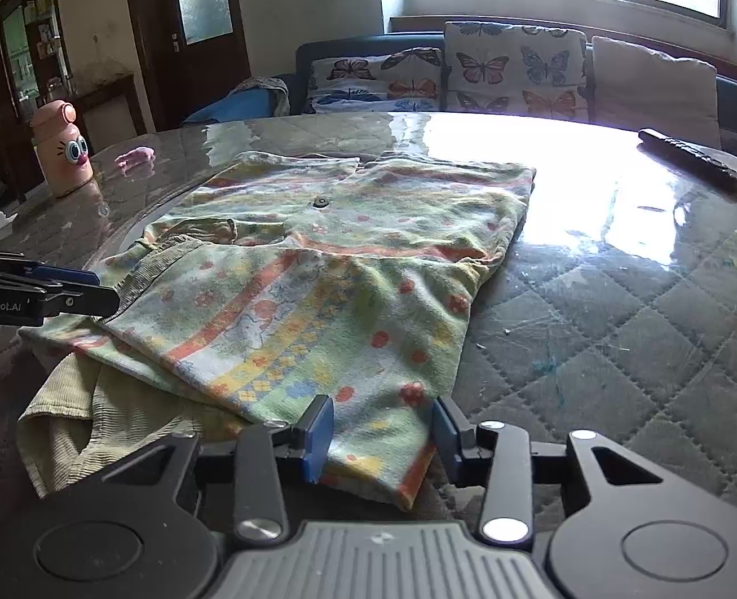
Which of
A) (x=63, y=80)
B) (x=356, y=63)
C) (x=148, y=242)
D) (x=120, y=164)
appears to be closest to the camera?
(x=148, y=242)

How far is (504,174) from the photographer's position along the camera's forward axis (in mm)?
351

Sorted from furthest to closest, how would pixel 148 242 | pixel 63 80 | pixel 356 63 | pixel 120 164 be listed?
pixel 63 80
pixel 356 63
pixel 120 164
pixel 148 242

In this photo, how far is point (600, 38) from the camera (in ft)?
4.22

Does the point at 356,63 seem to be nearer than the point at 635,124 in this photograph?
No

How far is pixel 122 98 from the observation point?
2292 mm

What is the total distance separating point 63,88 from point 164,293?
3.25m

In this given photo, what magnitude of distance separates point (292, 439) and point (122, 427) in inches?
4.90

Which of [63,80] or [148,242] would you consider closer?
[148,242]

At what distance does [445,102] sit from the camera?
1.61 meters

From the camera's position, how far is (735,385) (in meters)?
0.15

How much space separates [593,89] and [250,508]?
6.164 ft

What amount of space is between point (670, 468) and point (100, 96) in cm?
309.3

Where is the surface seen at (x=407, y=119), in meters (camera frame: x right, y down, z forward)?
(0.053, -0.249, 0.543)

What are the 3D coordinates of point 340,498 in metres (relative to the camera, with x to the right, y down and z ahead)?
(-0.011, 0.077, 0.149)

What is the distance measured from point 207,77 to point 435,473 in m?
2.85

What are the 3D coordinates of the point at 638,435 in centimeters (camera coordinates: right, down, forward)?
(11.8, 6.0, 14.9)

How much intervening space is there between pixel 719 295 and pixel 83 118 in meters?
3.52

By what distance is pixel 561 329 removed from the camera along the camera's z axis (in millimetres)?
206

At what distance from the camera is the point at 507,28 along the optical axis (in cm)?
138.5

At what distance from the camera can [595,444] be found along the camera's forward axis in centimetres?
7.9

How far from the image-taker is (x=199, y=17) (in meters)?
2.17

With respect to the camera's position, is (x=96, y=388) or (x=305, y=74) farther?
(x=305, y=74)
